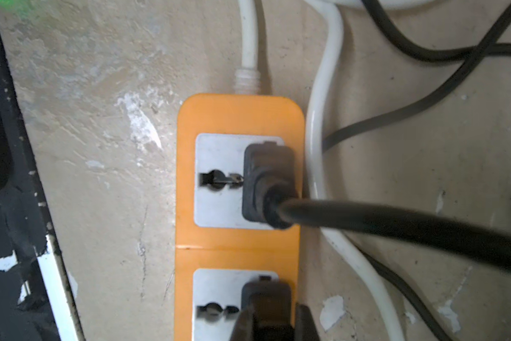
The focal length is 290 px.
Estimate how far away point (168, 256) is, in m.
0.143
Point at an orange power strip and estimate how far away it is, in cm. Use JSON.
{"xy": [247, 253], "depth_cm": 11.1}
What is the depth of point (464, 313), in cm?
14.3
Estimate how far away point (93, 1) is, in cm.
13.4
